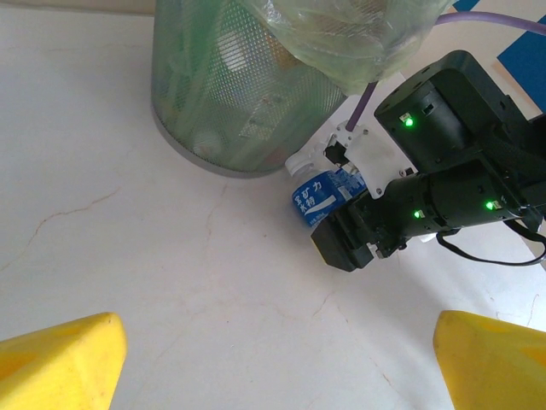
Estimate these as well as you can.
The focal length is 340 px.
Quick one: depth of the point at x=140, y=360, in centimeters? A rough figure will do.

Depth: 29 cm.

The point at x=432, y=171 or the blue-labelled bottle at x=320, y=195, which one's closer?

I'd say the point at x=432, y=171.

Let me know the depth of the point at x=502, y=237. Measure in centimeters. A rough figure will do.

59 cm from the camera.

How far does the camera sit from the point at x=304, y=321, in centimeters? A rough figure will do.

Close to 37 cm.

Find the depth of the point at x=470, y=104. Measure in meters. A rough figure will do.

About 0.21 m from the camera.

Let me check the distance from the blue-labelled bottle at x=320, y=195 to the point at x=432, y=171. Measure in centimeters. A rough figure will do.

I get 16 cm.

